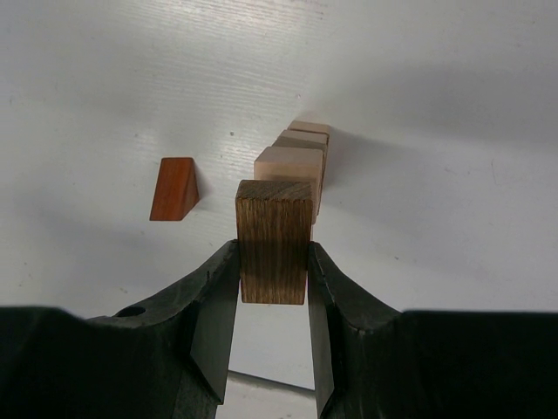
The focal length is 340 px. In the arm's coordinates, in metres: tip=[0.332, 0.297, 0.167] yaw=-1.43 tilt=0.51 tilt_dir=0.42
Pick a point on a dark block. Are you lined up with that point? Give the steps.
Dark block: pixel (274, 229)
Going straight down, the gripper lands at: (273, 250)
Error right in the picture ≈ 0.002 m
Error up in the picture ≈ 0.012 m
Picture right, in the arm's axes = (cos(yaw), sin(yaw)) = (cos(-1.43), sin(-1.43)) = (0.140, -0.990)
Picture up, in the arm's axes = (-sin(yaw), cos(yaw)) = (0.990, 0.140)
Move = error right × picture right + error up × picture up = 0.002 × (0.140, -0.990) + 0.012 × (0.990, 0.140) = (0.012, 0.000) m
New position = tip + move = (0.332, 0.297) + (0.012, 0.000) = (0.344, 0.297) m
Length of the move = √(0.012² + 0.000²) = 0.012 m
Lined up (within 0.02 m)? 0.012 < 0.02, so yes
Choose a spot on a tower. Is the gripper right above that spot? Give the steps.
Tower: pixel (293, 166)
Going straight down, the gripper lands at: (273, 250)
Error right in the picture ≈ 0.006 m
Error up in the picture ≈ 0.033 m
Picture right, in the arm's axes = (cos(yaw), sin(yaw)) = (cos(-1.43), sin(-1.43)) = (0.140, -0.990)
Picture up, in the arm's axes = (-sin(yaw), cos(yaw)) = (0.990, 0.140)
Move = error right × picture right + error up × picture up = 0.006 × (0.140, -0.990) + 0.033 × (0.990, 0.140) = (0.034, -0.001) m
New position = tip + move = (0.332, 0.297) + (0.034, -0.001) = (0.366, 0.296) m
Length of the move = √(0.034² + (-0.001)²) = 0.034 m
Lined up (within 0.02 m)? 0.034 ≥ 0.02, so no
